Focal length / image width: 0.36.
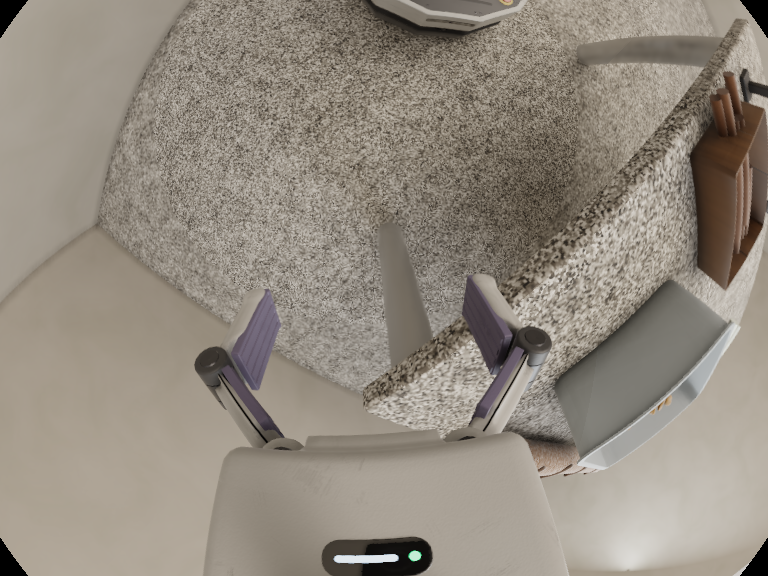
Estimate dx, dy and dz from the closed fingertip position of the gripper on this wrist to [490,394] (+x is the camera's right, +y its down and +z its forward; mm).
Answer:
(39, 26, -62)

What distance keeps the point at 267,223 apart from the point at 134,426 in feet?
3.148

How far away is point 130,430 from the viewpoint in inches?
23.18

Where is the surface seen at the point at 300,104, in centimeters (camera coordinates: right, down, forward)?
(-28.7, -63.2, 77.5)

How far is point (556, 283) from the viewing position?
0.291 meters

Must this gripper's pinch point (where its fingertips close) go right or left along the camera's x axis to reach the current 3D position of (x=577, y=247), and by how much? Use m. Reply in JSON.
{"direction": "right", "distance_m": 0.236}

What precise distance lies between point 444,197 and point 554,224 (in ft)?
1.844

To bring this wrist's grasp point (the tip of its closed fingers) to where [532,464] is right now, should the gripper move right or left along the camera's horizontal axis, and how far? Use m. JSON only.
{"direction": "right", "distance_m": 0.039}

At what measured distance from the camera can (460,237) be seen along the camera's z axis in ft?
3.621

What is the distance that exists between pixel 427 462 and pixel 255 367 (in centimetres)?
8.4

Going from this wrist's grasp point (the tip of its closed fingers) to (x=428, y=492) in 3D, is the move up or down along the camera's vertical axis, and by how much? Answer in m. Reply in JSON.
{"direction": "down", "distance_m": 0.032}

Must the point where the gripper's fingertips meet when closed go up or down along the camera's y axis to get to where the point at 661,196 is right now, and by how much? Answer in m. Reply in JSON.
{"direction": "up", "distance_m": 0.131}

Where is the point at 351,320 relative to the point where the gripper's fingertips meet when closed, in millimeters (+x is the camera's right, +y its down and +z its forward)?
(-149, 150, 1179)

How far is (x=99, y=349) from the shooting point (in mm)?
648

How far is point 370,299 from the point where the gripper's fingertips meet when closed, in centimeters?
111.8

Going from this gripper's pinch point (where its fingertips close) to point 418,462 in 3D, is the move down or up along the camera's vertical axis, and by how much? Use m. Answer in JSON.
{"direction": "down", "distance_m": 0.029}

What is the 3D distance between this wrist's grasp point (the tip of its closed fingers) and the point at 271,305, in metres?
0.049

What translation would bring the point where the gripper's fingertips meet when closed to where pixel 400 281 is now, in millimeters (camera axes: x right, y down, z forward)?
(49, -23, 562)

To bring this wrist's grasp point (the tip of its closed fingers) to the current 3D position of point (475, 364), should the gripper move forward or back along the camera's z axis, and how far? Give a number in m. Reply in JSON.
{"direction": "forward", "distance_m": 0.225}

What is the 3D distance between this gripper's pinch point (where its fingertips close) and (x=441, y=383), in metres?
0.291
